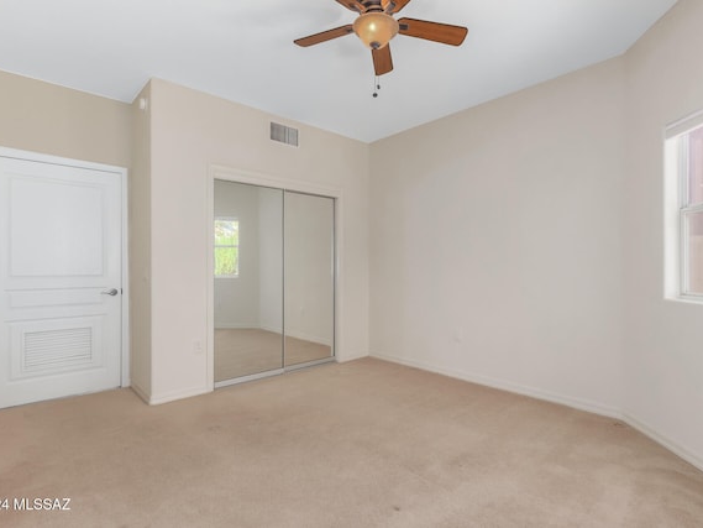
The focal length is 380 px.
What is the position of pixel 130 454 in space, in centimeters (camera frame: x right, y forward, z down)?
(-139, 240, 120)

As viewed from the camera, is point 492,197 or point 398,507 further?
point 492,197

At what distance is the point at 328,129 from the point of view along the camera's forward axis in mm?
4570

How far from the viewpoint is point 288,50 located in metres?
2.89

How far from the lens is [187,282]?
348cm

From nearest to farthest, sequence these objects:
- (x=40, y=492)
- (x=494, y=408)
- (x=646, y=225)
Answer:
(x=40, y=492) → (x=646, y=225) → (x=494, y=408)

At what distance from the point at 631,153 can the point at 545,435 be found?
7.08ft

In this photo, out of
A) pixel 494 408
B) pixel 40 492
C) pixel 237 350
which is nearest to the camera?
pixel 40 492

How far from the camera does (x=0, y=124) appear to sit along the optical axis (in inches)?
125

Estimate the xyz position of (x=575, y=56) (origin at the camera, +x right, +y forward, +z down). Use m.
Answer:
(1.74, 2.89, -1.61)

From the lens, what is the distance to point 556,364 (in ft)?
10.6

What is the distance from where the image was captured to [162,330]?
3339mm

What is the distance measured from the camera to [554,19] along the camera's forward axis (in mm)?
2463

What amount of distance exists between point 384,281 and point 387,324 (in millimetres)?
550

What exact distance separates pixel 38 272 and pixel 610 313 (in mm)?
4795

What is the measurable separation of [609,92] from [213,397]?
13.8 feet

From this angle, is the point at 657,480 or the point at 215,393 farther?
the point at 215,393

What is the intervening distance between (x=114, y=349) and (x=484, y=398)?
139 inches

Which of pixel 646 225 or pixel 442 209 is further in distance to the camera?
pixel 442 209

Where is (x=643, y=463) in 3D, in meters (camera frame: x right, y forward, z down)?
(1.76, 2.23, 1.20)

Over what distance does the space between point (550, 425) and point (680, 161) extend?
6.68ft

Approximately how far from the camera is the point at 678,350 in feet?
7.66

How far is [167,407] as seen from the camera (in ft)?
10.5
